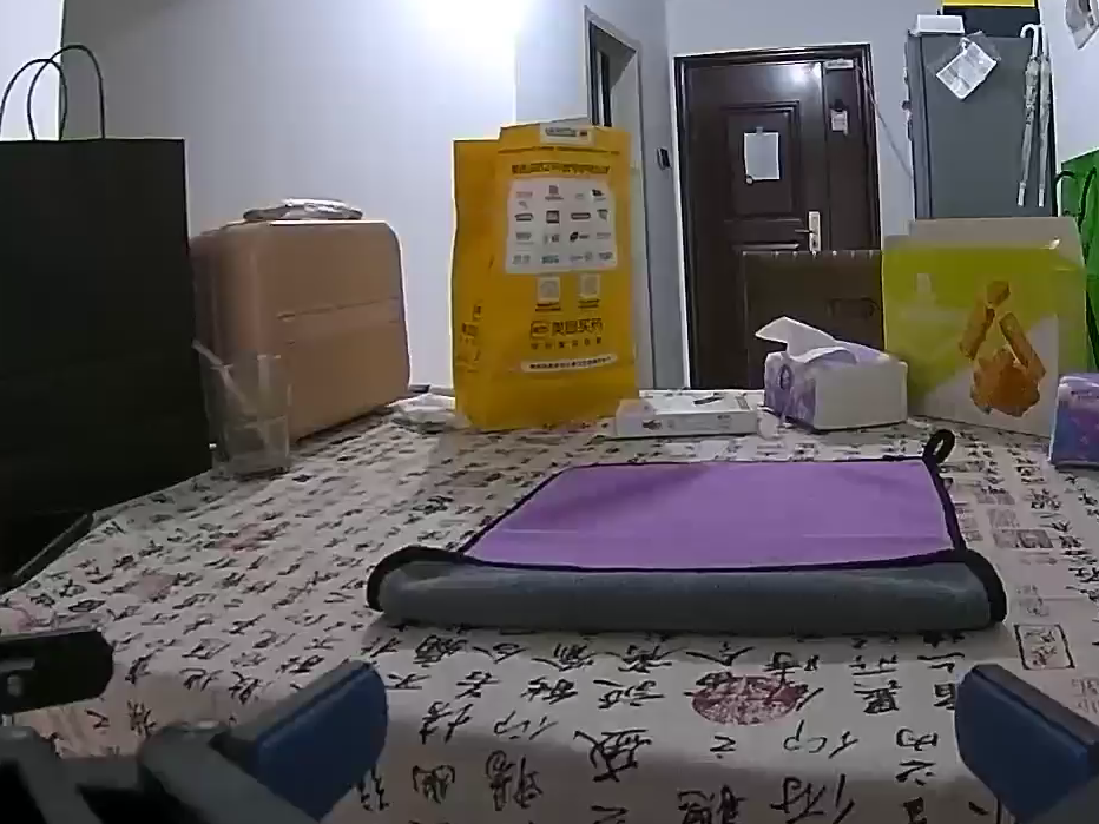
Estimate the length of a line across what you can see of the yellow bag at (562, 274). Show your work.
Physical span ~ 18.8 cm
Opposite edges: (452, 278), (631, 273)
Span in pixels = sqrt((631 - 452)**2 + (278 - 273)**2) = 179 px
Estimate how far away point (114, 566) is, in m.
0.48
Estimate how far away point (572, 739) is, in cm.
29.7
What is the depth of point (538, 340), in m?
0.84
